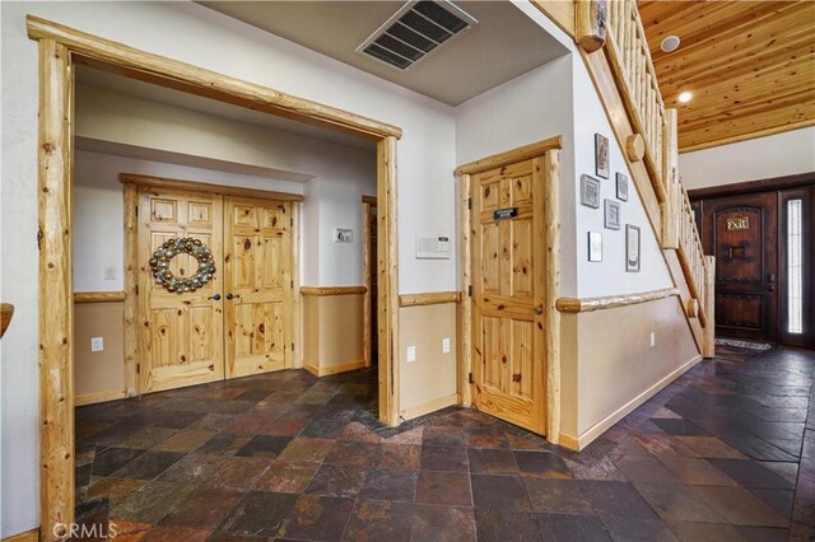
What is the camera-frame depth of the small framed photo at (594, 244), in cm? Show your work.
Opposite edges: (595, 232), (595, 262)
Real span across the line of sight ≈ 21.3 cm
Span in the image = 262 - 232 = 30 px
Focal length ≈ 350 px
Depth = focal length * real span / span in the image = 350 * 21.3 / 30 = 248.5 cm
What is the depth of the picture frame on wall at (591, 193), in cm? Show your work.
Opposite edges: (589, 175), (589, 208)
Real span across the line of sight ≈ 22.6 cm
Span in the image = 208 - 175 = 33 px
Depth = focal length * real span / span in the image = 350 * 22.6 / 33 = 239.7 cm
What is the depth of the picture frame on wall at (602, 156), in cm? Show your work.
Opposite edges: (601, 134), (602, 178)
Real span across the line of sight ≈ 32.4 cm
Span in the image = sqrt((602 - 601)^2 + (178 - 134)^2) = 44 px
Depth = focal length * real span / span in the image = 350 * 32.4 / 44 = 257.7 cm
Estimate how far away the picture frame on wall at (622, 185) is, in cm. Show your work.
Opposite edges: (622, 173), (621, 201)
Real span across the line of sight ≈ 22.0 cm
Span in the image = sqrt((622 - 621)^2 + (201 - 173)^2) = 28 px
Depth = focal length * real span / span in the image = 350 * 22.0 / 28 = 275.0 cm
